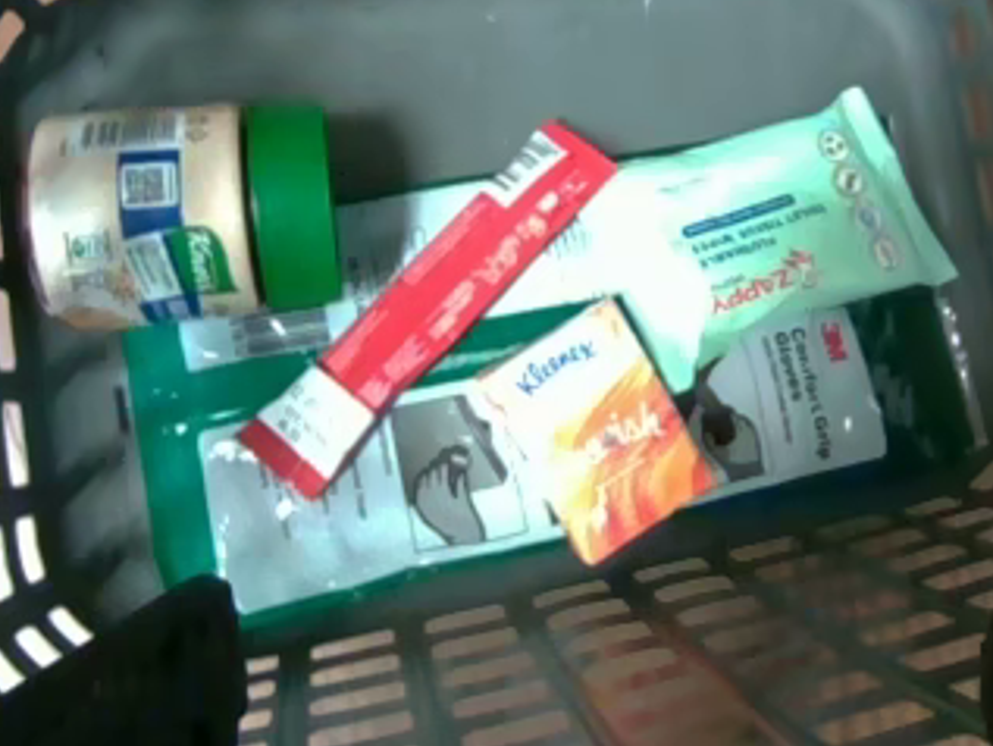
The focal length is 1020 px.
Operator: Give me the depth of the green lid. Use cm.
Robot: 30.4 cm or so.
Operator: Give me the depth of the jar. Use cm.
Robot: 28.7 cm or so.
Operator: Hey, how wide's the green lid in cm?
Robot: About 2.2 cm across.
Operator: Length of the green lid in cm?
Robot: I make the green lid about 6.1 cm.
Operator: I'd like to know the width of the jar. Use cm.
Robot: It measures about 8.2 cm.
